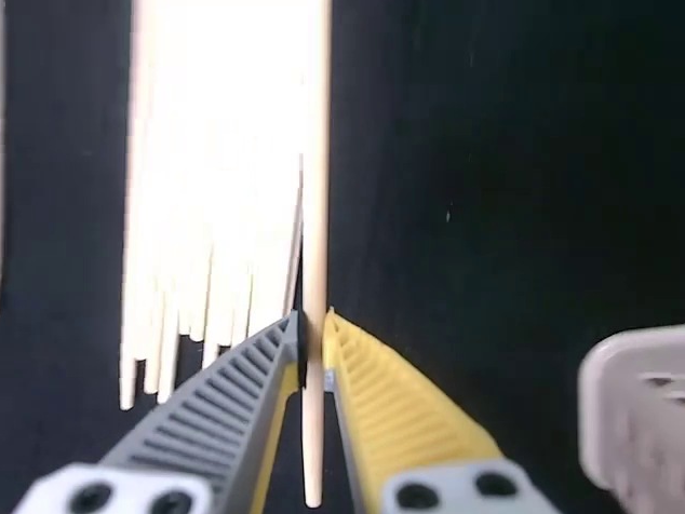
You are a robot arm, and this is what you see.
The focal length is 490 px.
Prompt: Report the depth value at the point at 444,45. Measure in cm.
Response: around 18 centimeters

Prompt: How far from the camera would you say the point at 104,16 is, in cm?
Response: around 18 centimeters

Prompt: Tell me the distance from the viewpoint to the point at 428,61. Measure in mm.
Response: around 178 millimeters

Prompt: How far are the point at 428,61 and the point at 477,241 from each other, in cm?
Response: around 7 centimeters

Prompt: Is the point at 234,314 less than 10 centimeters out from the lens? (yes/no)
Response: no

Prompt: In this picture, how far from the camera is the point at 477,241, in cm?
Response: around 19 centimeters

